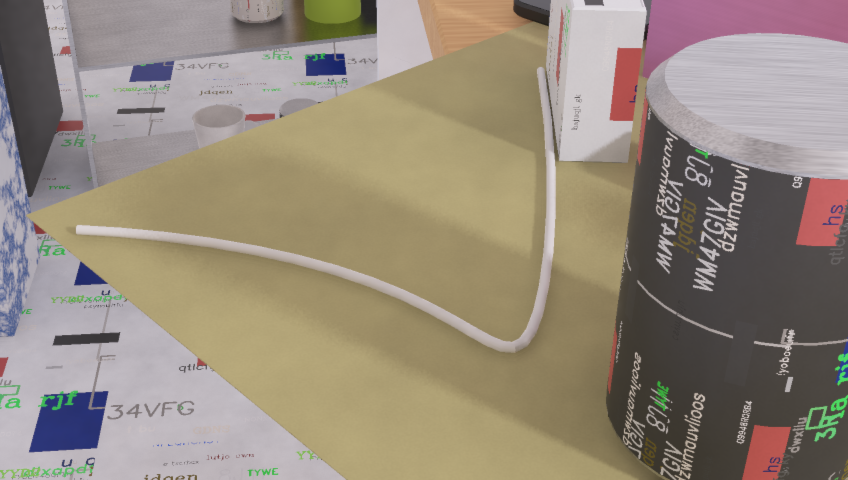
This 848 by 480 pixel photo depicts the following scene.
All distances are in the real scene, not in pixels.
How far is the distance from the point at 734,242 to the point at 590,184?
19.2cm

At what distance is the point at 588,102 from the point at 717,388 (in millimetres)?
192

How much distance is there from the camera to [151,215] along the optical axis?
43.0cm

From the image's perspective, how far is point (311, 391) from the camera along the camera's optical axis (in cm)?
34.6

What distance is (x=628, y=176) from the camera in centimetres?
45.9

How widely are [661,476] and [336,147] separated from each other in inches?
8.72

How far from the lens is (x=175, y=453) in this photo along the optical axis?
128.4 centimetres

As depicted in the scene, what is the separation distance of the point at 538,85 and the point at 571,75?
84 mm

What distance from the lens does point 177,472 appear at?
125.9 centimetres

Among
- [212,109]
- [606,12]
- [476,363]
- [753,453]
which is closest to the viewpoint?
[753,453]

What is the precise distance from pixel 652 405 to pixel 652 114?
0.264ft

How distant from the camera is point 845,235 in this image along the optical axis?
0.256 m

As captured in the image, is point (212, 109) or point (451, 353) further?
point (212, 109)

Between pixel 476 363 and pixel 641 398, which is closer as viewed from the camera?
pixel 641 398

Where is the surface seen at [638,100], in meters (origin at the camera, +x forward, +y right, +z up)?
(0.518, 0.098, 0.064)

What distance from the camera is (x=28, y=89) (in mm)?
1754

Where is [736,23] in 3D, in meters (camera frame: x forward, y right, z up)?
(0.494, 0.137, 0.095)

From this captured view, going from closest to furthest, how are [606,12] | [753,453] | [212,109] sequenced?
[753,453], [606,12], [212,109]

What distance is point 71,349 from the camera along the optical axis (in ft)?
4.721

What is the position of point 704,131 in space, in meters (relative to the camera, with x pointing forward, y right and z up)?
(0.259, 0.064, 0.025)

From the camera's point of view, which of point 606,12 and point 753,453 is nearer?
point 753,453

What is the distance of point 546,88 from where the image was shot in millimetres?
521

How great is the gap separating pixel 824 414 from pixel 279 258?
0.196m
